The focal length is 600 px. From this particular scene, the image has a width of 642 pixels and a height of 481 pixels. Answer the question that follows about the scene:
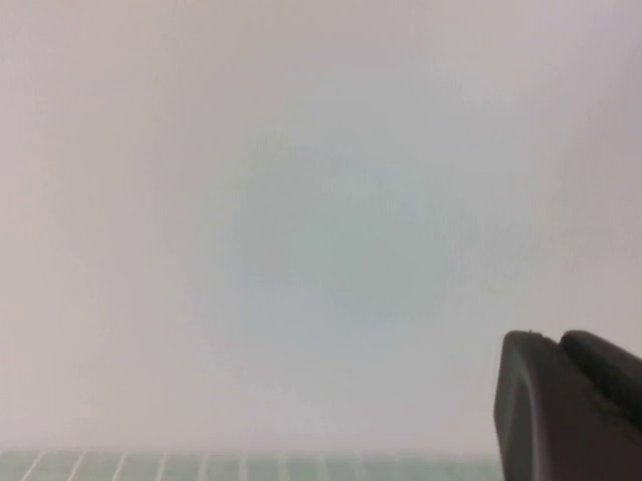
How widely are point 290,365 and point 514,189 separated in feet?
1.00

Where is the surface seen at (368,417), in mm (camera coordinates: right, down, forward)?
(59, 195, 704)

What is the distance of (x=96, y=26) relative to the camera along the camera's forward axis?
1.804 ft

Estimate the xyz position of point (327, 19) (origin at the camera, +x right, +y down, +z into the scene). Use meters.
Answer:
(0.009, -0.211, 0.558)

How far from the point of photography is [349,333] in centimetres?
67.1

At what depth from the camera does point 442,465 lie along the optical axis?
2.346 feet

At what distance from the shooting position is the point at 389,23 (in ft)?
1.84

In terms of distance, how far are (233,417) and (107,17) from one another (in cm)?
43.7

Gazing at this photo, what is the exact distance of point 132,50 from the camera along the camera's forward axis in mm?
559

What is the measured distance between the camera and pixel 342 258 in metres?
0.64

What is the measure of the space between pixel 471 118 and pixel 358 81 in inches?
4.65

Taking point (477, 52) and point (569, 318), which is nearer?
point (477, 52)

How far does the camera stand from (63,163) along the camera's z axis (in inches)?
23.36

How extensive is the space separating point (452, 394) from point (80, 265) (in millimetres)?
434

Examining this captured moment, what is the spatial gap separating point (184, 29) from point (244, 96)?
0.08 meters

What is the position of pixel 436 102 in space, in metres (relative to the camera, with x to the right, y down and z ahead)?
(0.116, -0.143, 0.589)

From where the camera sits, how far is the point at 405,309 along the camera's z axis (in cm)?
66.5

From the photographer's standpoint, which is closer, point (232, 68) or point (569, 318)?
point (232, 68)

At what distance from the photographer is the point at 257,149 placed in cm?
59.8

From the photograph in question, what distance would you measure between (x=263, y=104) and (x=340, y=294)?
0.22 meters

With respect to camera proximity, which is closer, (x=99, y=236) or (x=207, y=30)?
(x=207, y=30)
